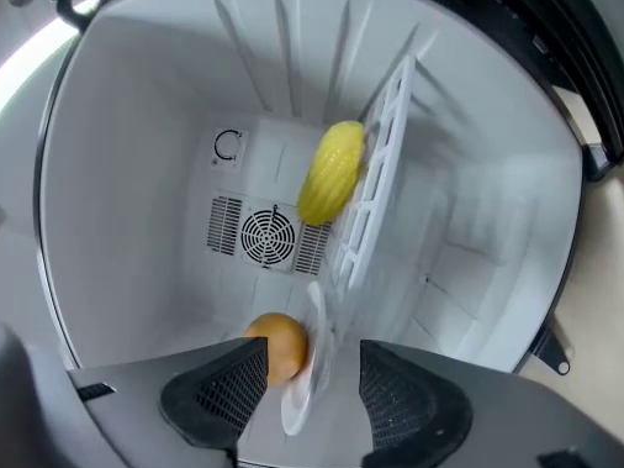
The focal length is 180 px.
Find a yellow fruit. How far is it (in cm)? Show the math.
Pixel: (329, 182)
Endpoints: (312, 164), (356, 182)
Size in pixels = sqrt((356 - 312)^2 + (182 - 164)^2) = 48 px
True size: about 3.8 cm
Distance from the camera = focal length * true size / size in pixels = 180 * 3.8 / 48 = 14.2 cm
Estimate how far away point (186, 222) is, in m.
0.25
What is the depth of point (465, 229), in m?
0.20
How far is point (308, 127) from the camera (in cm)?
22.3
